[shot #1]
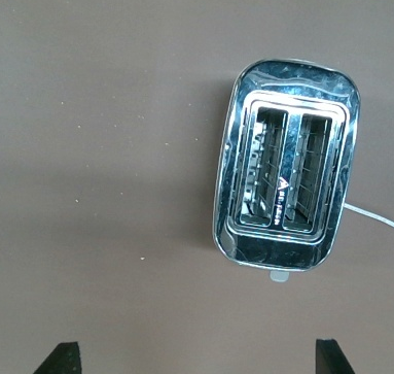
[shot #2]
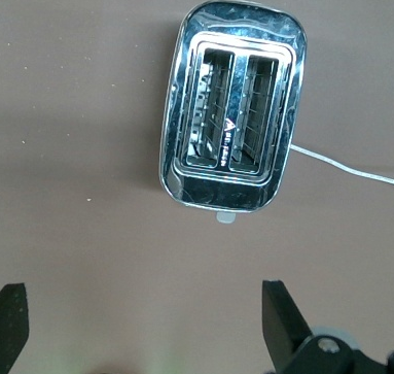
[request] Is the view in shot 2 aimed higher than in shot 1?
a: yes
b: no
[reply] b: no
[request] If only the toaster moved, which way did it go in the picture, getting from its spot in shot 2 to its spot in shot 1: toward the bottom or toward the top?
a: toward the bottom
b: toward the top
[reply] a: toward the bottom
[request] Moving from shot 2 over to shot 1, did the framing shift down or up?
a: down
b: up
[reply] b: up
